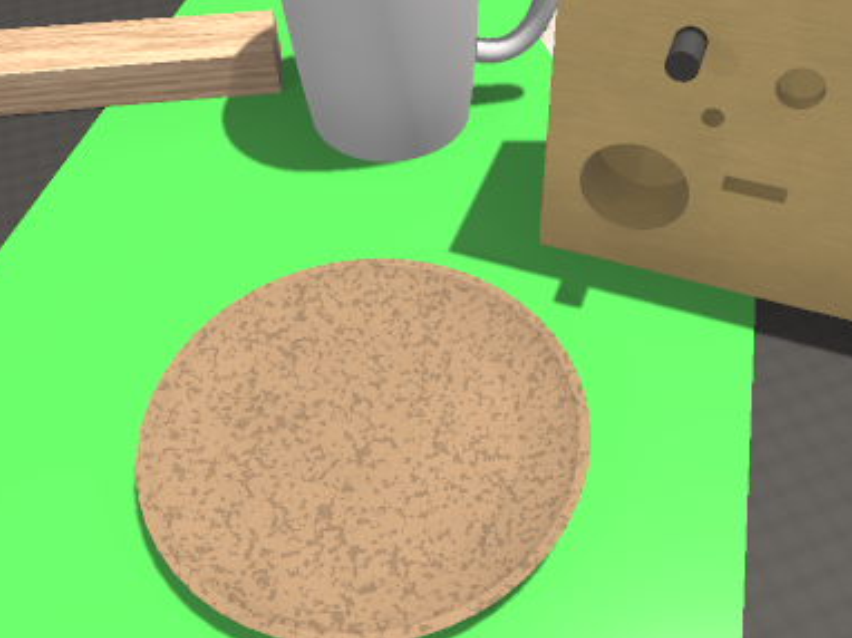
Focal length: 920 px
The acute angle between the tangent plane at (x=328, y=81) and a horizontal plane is 86°.
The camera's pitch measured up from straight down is 39°.
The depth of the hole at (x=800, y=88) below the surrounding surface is 0.5 cm.
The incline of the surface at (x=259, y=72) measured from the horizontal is 90°.
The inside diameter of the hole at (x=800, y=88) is 1.4 cm.
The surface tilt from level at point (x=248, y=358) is 16°.
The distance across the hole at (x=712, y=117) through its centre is 0.7 cm.
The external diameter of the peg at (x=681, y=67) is 1.0 cm.
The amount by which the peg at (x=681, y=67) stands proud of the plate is 1.3 cm.
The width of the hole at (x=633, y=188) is 3.7 cm.
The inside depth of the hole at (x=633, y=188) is 2.3 cm.
